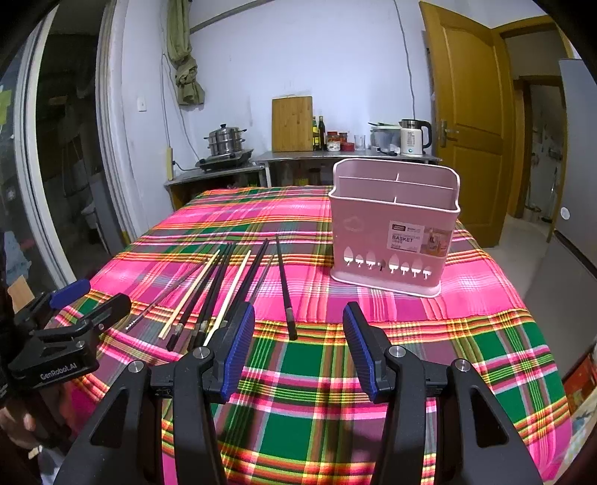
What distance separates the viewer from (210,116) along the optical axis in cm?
156.3

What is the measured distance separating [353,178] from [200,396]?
267 mm

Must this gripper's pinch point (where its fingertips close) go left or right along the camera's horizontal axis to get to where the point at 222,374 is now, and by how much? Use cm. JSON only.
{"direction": "left", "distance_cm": 2.6}

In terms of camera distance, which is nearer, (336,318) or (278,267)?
(336,318)

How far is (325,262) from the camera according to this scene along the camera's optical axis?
0.330 metres

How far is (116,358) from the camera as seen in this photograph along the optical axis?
186 millimetres

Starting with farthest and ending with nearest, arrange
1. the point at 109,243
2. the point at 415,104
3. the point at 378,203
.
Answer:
the point at 109,243, the point at 415,104, the point at 378,203

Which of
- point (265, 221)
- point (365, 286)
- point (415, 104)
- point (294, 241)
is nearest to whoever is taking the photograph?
point (365, 286)

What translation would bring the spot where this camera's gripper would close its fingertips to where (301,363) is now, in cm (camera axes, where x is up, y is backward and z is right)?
(-6.4, -5.9, 0.3)

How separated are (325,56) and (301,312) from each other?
6.086 ft

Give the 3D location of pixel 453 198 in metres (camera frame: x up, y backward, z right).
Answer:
(0.059, -0.209, 0.177)

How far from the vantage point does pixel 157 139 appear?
3.964 ft

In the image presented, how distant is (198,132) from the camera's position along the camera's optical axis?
162.9cm

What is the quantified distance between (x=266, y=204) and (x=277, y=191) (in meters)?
0.119

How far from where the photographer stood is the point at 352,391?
0.158m

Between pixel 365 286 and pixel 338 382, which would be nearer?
pixel 338 382

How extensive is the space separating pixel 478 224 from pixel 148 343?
2.057 meters

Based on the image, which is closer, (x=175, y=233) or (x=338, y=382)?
(x=338, y=382)

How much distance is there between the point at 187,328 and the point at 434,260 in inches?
11.40

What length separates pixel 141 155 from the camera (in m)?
1.106

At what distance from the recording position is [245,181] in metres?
1.412

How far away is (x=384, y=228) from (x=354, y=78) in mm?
1712

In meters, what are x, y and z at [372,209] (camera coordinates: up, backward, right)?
(0.043, -0.226, 0.078)

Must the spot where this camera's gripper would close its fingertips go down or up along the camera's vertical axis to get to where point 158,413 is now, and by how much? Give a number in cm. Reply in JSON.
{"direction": "down", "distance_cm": 2.1}

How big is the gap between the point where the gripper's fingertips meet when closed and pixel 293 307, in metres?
0.123

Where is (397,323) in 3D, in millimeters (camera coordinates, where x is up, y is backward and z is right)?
(-75, -213, 104)

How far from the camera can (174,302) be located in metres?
0.276
